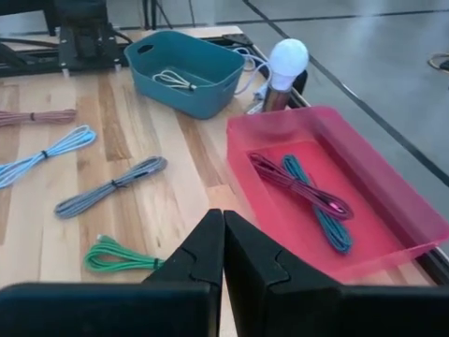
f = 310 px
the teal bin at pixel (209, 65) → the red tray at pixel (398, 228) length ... 0.430 m.
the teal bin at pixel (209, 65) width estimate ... 0.218 m.
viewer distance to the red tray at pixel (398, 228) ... 0.392 m.
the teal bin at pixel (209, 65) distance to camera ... 0.613 m.
